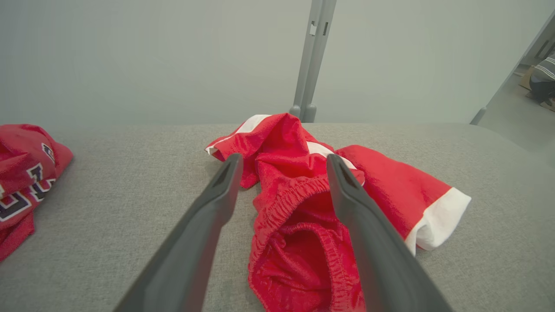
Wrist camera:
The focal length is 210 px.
**Determine whether the point at (212, 34) is positioned at a distance of less than 200 mm from the camera. Yes or no?**
no

**Determine whether the point at (403, 101) is positioned at a distance of less than 1000 mm from the camera. Yes or no?**
yes

**Determine whether the point at (272, 19) is positioned at a distance of less than 300 mm from the camera. Yes or no?**
no

**Determine whether the point at (281, 74) is positioned at a distance of less than 440 mm from the camera. Yes or no?**
no

